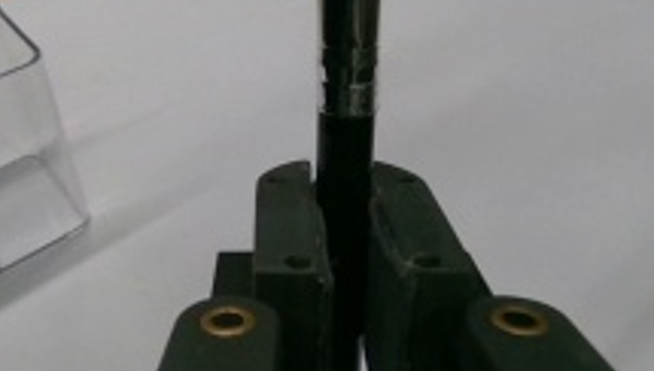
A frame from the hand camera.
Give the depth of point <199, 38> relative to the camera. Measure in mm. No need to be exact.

Estimated at 370mm.

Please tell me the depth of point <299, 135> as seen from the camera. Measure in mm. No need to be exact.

Maybe 318mm.

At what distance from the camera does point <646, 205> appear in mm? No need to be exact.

Maybe 296mm.

